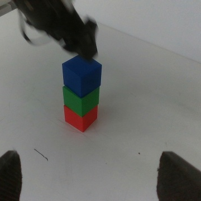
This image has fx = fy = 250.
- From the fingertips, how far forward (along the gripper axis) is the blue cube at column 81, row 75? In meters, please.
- 0.297 meters
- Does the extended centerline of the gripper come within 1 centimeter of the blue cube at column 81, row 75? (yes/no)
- no
